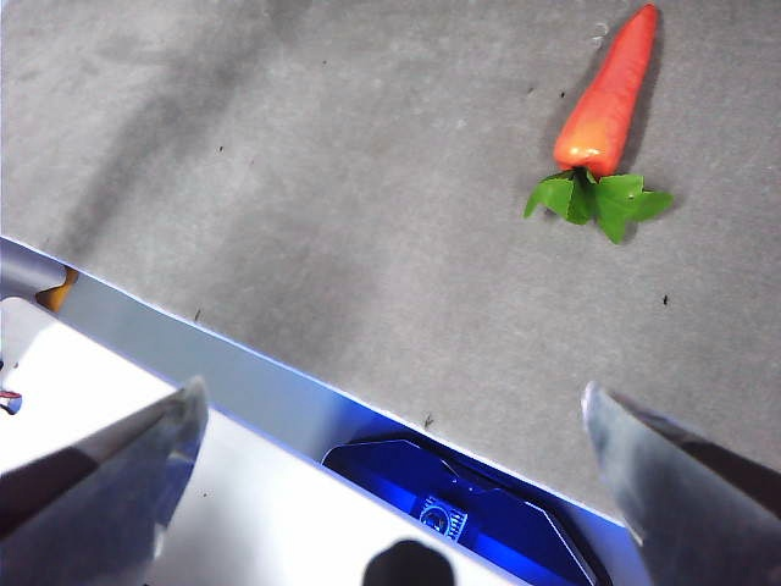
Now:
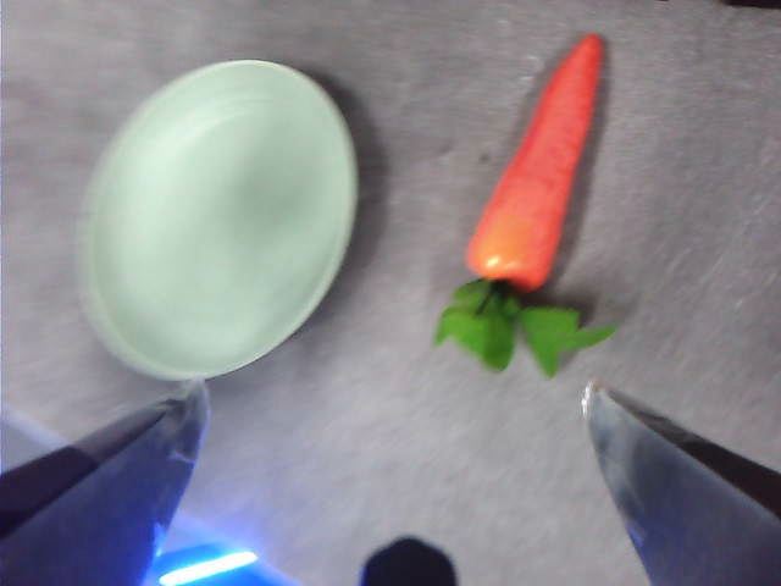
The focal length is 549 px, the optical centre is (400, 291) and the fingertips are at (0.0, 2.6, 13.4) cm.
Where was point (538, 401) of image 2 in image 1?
[604, 266]
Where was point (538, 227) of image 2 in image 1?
[611, 125]
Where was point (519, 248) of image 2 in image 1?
[596, 140]
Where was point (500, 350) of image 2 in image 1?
[579, 217]
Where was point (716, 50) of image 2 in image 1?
[747, 16]
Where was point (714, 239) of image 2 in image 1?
[747, 145]
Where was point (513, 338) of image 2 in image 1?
[587, 212]
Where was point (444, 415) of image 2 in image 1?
[526, 281]
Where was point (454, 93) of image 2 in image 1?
[538, 49]
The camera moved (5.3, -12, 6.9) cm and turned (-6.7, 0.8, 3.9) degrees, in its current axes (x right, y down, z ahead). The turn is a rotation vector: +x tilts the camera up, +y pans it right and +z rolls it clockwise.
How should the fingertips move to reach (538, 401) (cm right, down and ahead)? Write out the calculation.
Match in image 1: (604, 266)
Lens distortion: small
Without the rotation = (604, 266) rotated by (6.7, -0.8, -3.9) degrees = (594, 188)
Disparity in y = 188 − 401 = -213 px
Pixels from centre = 188 − 291 = -103 px
Depth = (focal length × move down − pixels from centre × move ahead) ÷ disparity = (549 × (-12) − (-103) × 6.9) ÷ (-213) = (-6588 − (-710.7)) ÷ (-213) = -5877.3 ÷ (-213) = 27.6 cm
Right of the camera = (x − centre x) × depth ÷ focal length = (538 − 400) × 27.6 ÷ 549 = 6.9 cm
Down from the camera = (y − centre y) × depth ÷ focal length = (401 − 291) × 27.6 ÷ 549 = 5.5 cm
From the fingertips = (right, down, depth) − fingertips = (6.9, 5.5, 27.6) − (0.0, 2.6, 13.4) = (6.9, 2.9, 14.2) cm
Would the fingertips close on that exact spot? no
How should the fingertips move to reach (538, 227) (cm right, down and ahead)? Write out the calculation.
Match in image 1: (611, 125)
Lens distortion: small
Without the rotation = (611, 125) rotated by (6.7, -0.8, -3.9) degrees = (597, 39)
Disparity in y = 39 − 227 = -188 px
Pixels from centre = 39 − 291 = -252 px
Depth = (focal length × move down − pixels from centre × move ahead) ÷ disparity = (549 × (-12) − (-252) × 6.9) ÷ (-188) = (-6588 − (-1738.8)) ÷ (-188) = -4849.2 ÷ (-188) = 25.8 cm
Right of the camera = (x − centre x) × depth ÷ focal length = (538 − 400) × 25.8 ÷ 549 = 6.5 cm
Down from the camera = (y − centre y) × depth ÷ focal length = (227 − 291) × 25.8 ÷ 549 = -3.0 cm
From the fingertips = (right, down, depth) − fingertips = (6.5, -3.0, 25.8) − (0.0, 2.6, 13.4) = (6.5, -5.6, 12.4) cm
Would the fingertips close on that exact spot? no
